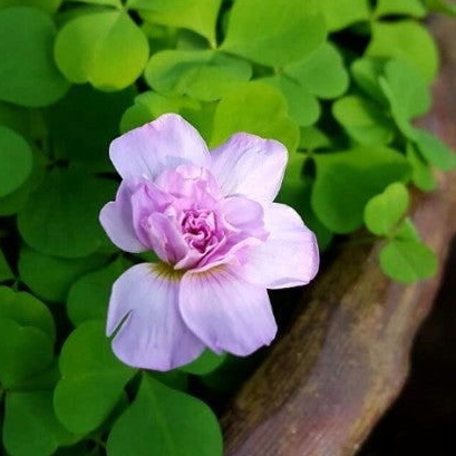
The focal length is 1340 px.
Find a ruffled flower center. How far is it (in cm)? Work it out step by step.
Pixel: (194, 219)
Edges: (132, 202), (265, 239)
Span in the image = sqrt((265 - 132)^2 + (239 - 202)^2) = 138 px
True span: about 1.9 cm
Distance = focal length * true span / span in the image = 1340 * 1.9 / 138 = 18.4 cm
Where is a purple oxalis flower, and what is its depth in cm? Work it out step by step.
Pixel: (200, 243)
Edges: (193, 359), (197, 132)
Span in the image = sqrt((197 - 193)^2 + (359 - 132)^2) = 227 px
True span: about 3.1 cm
Distance = focal length * true span / span in the image = 1340 * 3.1 / 227 = 18.3 cm
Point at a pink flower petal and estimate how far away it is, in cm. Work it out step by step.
Pixel: (149, 320)
Edges: (131, 268), (167, 369)
Span in the image = sqrt((167 - 131)^2 + (369 - 268)^2) = 107 px
True span: about 1.5 cm
Distance = focal length * true span / span in the image = 1340 * 1.5 / 107 = 18.8 cm
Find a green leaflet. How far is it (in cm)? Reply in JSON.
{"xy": [164, 442], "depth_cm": 21.3}
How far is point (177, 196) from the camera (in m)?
0.181
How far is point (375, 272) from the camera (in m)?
0.238
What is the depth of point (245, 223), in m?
0.181
